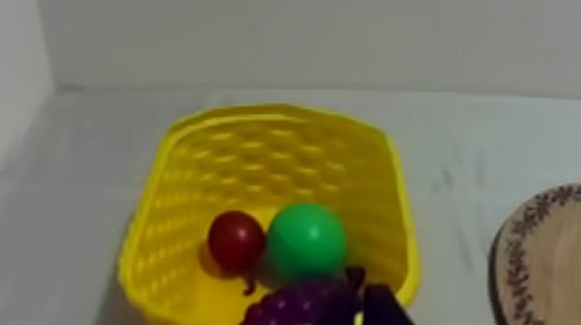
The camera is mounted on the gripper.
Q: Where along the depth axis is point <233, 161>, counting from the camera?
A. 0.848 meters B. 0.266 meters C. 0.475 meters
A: C
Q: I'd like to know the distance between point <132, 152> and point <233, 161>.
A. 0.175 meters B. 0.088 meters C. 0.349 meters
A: A
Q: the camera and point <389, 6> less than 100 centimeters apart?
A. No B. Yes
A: B
